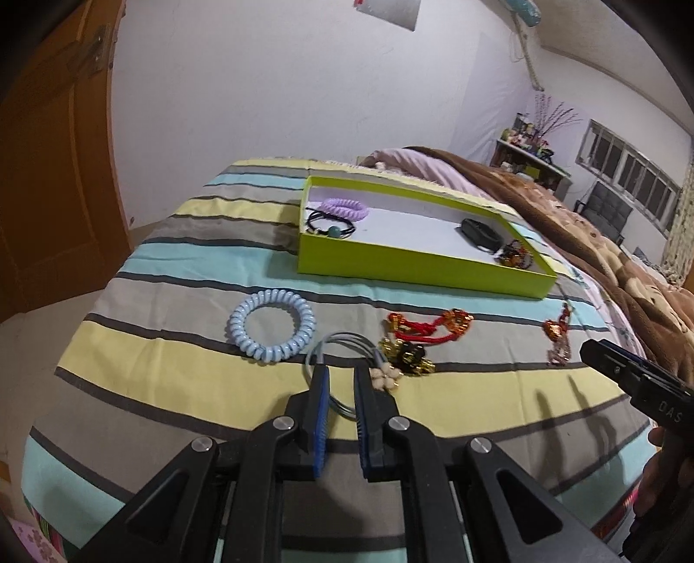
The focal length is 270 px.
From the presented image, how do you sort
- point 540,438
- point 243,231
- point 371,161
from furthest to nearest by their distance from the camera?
point 371,161
point 243,231
point 540,438

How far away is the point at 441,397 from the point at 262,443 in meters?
0.118

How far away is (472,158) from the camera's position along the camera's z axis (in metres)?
1.842

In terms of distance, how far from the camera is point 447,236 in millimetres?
301

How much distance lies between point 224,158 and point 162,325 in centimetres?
117.4

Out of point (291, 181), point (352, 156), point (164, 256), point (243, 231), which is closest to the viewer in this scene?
point (164, 256)

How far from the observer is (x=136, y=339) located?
0.437 ft

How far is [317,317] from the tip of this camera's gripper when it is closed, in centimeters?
5.6

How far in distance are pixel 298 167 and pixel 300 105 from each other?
93.2 centimetres

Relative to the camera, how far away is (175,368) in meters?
0.128

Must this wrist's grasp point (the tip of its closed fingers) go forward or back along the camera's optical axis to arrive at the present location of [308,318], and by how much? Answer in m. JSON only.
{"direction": "forward", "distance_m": 0.037}

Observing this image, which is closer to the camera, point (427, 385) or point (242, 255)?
point (427, 385)

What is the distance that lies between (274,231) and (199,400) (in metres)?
0.174

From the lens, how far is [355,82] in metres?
1.015

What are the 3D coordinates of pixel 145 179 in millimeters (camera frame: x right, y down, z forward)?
(-883, -550, 848)

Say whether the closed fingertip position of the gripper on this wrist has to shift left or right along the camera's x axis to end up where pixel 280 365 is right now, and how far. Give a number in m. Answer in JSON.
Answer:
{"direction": "left", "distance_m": 0.036}

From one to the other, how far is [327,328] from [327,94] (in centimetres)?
133.3

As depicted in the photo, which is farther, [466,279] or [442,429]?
[466,279]

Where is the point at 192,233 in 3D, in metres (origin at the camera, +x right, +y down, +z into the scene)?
(-0.147, -0.067, 0.223)

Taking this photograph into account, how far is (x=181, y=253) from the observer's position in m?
0.199

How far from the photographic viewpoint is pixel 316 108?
1.048 metres

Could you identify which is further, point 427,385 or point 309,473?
point 427,385

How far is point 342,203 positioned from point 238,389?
0.809 ft

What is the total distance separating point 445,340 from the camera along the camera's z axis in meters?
0.179

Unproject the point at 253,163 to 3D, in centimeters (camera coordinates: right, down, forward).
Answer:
(-15.9, -24.3, 40.1)

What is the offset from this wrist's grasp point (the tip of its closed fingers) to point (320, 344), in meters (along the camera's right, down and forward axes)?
(-0.014, -0.009, 0.030)

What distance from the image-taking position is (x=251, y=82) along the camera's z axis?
2.645 ft
